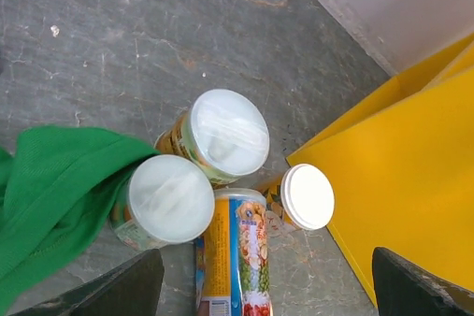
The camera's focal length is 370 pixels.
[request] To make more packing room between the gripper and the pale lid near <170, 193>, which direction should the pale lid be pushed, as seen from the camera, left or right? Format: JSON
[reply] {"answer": "left"}
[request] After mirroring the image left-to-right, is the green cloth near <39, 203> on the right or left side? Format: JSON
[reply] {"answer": "right"}
